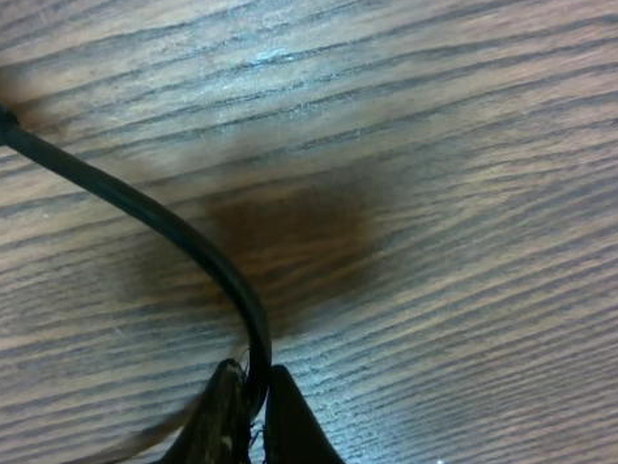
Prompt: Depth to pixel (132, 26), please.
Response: 9.9 cm.

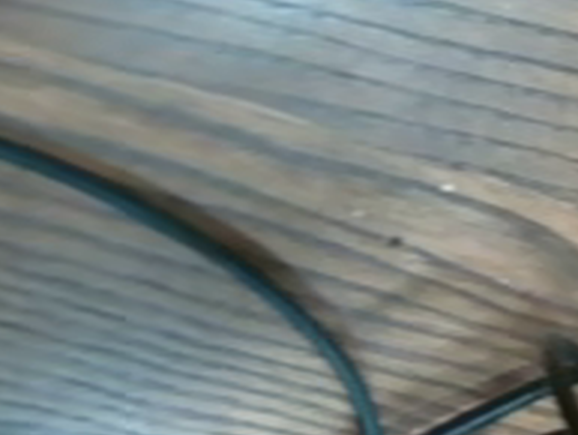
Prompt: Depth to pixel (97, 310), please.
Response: 19.7 cm.

